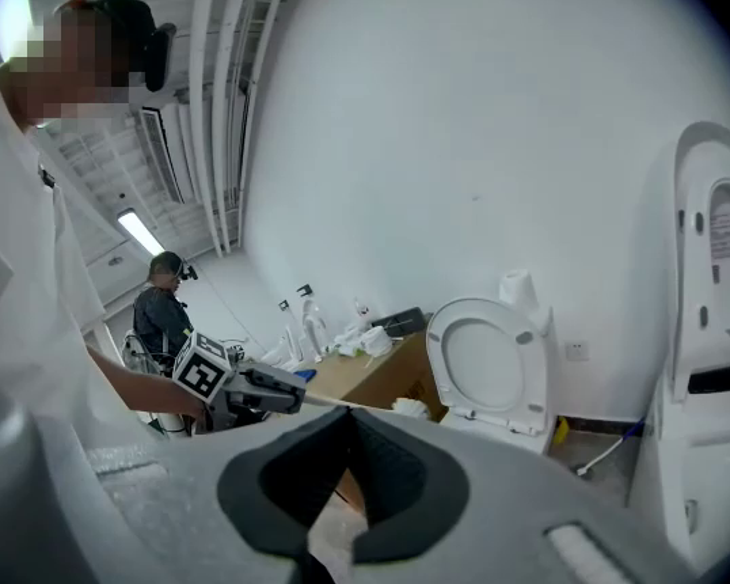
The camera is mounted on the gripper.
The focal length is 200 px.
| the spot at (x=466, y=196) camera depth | 0.64 meters |
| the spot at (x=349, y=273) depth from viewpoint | 1.35 meters |
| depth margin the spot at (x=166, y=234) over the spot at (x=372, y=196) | 1.32 meters |
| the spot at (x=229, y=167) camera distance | 1.73 meters |
